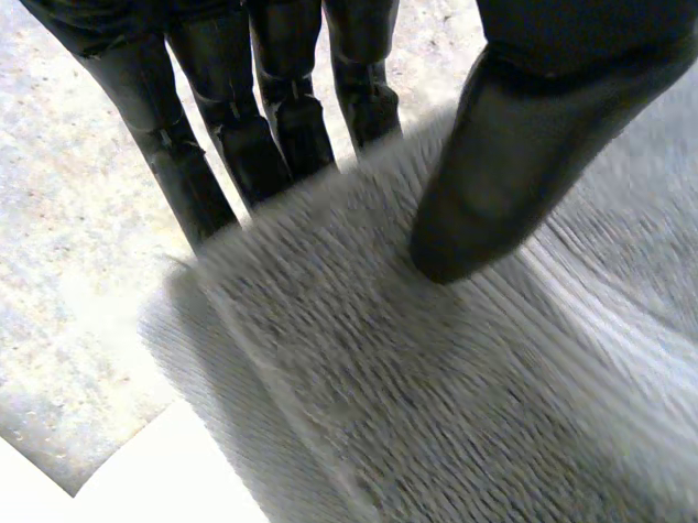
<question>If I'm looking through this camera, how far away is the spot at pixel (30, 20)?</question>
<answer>Somewhere near 42.6 cm.</answer>
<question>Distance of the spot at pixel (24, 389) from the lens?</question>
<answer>The camera is 44.9 cm from the spot at pixel (24, 389).</answer>
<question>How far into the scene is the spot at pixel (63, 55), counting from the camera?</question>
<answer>The depth is 43.8 cm.</answer>
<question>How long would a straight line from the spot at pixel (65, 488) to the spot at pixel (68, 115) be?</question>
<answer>Just about 39.8 cm.</answer>
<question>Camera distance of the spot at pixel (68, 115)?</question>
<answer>That's 44.3 cm.</answer>
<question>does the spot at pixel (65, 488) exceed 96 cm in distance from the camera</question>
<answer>No.</answer>
